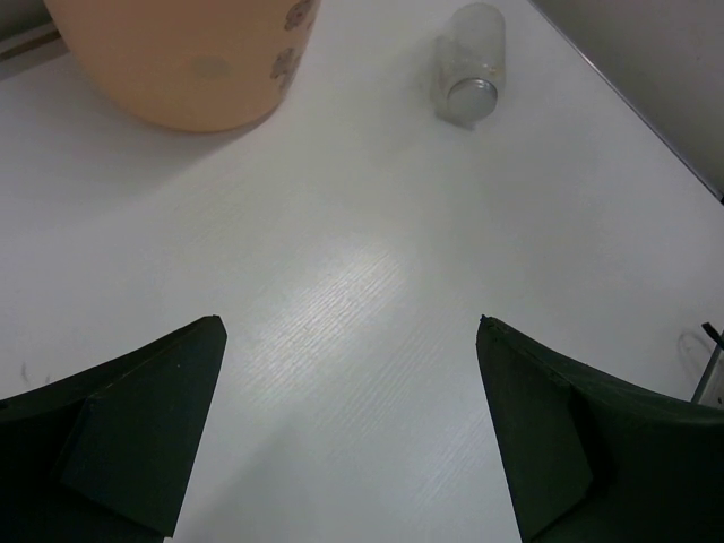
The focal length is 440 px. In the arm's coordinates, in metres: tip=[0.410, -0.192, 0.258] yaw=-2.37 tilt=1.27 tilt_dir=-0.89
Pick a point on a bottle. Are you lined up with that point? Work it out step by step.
Bottle: at (468, 70)
Going straight down, the gripper lands at: (280, 403)
Error right in the picture ≈ 0.176 m
Error up in the picture ≈ 0.344 m
Picture right, in the arm's axes = (cos(yaw), sin(yaw)) = (cos(-2.37), sin(-2.37)) = (-0.717, -0.697)
Picture up, in the arm's axes = (-sin(yaw), cos(yaw)) = (0.697, -0.717)
Move = error right × picture right + error up × picture up = 0.176 × (-0.717, -0.697) + 0.344 × (0.697, -0.717) = (0.114, -0.369) m
Target = tip + move = (0.410, -0.192) + (0.114, -0.369) = (0.524, -0.561) m
Distance to move = √(0.114² + (-0.369)²) = 0.386 m
Lined up (within 0.02 m)? 0.386 ≥ 0.02, so no
